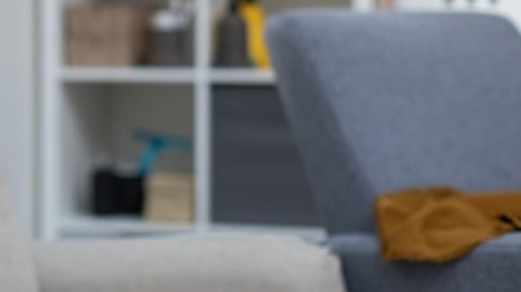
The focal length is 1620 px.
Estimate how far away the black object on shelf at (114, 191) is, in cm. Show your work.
Edge pixels: (92, 191), (144, 191)
Actual span ≈ 14.4 cm
Span in pixels = 144 - 92 = 52 px
Distance from the camera = focal length × actual span / span in pixels = 1620 × 14.4 / 52 = 448.6 cm
